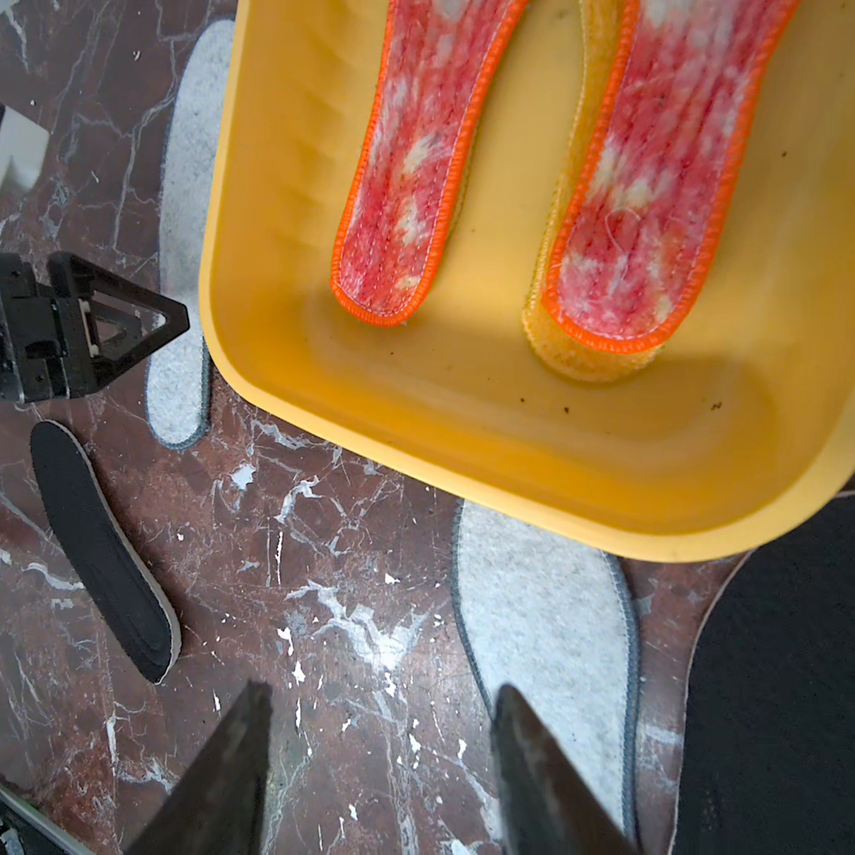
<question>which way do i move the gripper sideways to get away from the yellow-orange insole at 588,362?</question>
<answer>left</answer>
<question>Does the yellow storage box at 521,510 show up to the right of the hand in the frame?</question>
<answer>Yep</answer>
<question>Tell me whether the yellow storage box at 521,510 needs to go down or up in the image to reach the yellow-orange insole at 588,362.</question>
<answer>up</answer>
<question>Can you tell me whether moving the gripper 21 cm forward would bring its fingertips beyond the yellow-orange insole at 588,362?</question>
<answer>Yep</answer>
